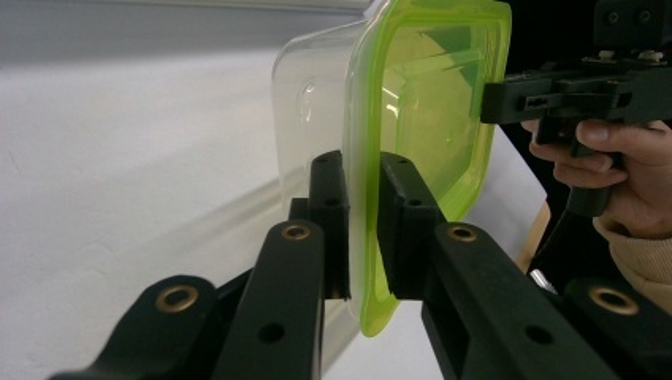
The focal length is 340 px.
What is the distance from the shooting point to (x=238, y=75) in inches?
9.00

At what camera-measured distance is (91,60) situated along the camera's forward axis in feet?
0.571

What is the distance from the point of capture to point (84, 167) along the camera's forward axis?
0.150m

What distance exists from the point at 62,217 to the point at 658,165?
1.124 feet

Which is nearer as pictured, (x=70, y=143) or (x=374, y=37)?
(x=374, y=37)

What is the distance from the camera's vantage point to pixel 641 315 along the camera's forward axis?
0.178 feet

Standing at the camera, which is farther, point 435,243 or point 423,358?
point 423,358

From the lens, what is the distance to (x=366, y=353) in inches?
7.34

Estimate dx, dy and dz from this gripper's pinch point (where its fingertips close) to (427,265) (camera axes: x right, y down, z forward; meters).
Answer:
(0.012, 0.012, -0.029)

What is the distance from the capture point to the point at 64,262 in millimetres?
130

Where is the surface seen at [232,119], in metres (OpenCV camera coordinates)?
(-0.062, -0.043, 0.209)

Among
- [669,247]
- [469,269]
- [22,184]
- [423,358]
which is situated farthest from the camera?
[669,247]

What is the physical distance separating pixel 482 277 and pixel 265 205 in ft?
0.488

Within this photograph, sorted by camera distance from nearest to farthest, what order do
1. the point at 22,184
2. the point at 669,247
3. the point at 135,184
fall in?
the point at 22,184 < the point at 135,184 < the point at 669,247

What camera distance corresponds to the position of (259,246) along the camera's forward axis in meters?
0.180

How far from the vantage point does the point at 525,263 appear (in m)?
0.332

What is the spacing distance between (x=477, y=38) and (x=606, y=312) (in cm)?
17.1

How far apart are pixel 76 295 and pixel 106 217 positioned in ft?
0.108

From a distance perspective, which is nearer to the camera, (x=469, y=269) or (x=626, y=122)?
(x=469, y=269)

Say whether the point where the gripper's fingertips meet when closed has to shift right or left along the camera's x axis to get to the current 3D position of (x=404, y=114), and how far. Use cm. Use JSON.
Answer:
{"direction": "right", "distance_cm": 2.7}

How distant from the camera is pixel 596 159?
23.9 centimetres

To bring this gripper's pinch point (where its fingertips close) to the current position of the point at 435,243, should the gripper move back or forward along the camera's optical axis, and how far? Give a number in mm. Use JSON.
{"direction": "back", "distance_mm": 38}

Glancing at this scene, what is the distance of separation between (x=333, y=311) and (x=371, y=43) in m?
0.143

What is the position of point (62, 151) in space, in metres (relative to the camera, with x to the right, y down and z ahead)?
(-0.118, -0.017, 0.147)

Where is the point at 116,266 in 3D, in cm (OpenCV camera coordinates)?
(-8.9, 3.2, 13.9)

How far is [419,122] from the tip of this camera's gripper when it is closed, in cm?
9.5
